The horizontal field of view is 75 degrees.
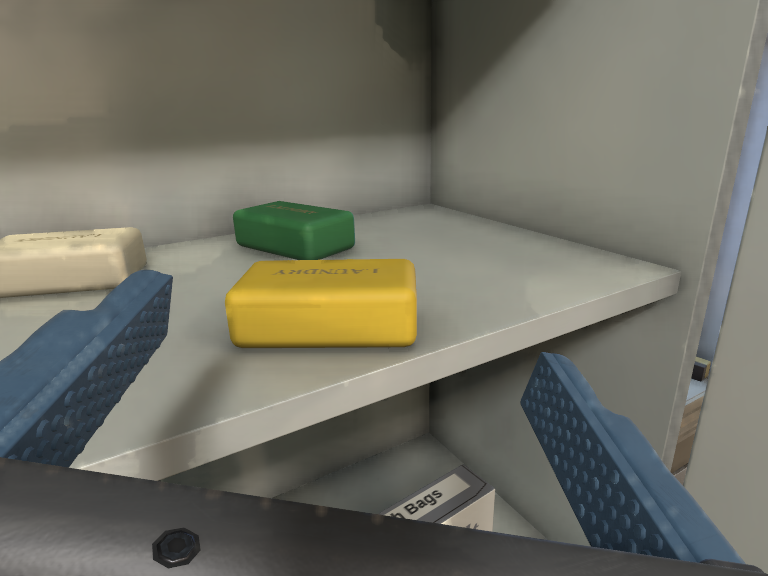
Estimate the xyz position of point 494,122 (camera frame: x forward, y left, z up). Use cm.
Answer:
(43.5, -9.6, 14.4)

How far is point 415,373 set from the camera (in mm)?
226

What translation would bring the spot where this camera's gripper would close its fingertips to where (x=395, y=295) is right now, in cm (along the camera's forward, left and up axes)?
(6.9, -1.3, 1.3)

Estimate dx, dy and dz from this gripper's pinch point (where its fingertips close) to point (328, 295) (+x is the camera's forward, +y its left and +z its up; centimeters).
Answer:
(7.0, 1.7, 1.3)

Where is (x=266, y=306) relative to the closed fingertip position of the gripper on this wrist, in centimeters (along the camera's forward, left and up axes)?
(7.2, 4.5, 0.8)

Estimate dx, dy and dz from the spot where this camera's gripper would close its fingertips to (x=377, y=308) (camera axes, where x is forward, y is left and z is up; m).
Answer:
(0.070, -0.005, 0.008)

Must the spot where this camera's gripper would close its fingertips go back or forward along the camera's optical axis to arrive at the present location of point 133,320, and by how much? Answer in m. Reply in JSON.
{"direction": "back", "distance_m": 0.036}

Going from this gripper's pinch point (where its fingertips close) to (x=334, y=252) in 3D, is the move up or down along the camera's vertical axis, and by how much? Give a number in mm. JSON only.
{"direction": "up", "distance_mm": 43}

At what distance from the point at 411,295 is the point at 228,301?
8.2 cm

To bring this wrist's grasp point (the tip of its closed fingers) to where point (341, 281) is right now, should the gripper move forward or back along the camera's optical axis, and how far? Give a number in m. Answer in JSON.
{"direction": "forward", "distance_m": 0.080}

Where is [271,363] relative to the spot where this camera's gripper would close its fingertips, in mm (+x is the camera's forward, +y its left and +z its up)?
(71, 43, -17)

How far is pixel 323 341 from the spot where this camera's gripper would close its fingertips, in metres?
0.080

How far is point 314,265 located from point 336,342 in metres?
0.047

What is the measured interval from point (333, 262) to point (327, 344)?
49 mm

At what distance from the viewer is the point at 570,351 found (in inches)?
16.33

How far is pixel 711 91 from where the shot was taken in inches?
11.21

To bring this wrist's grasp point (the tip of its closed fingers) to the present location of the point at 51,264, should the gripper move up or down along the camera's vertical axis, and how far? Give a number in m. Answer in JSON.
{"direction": "up", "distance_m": 0.031}

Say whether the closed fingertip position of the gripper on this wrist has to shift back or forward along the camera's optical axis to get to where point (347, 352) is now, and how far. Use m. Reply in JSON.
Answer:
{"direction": "forward", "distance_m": 0.078}

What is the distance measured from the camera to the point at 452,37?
0.459 metres

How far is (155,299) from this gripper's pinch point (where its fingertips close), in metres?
0.058
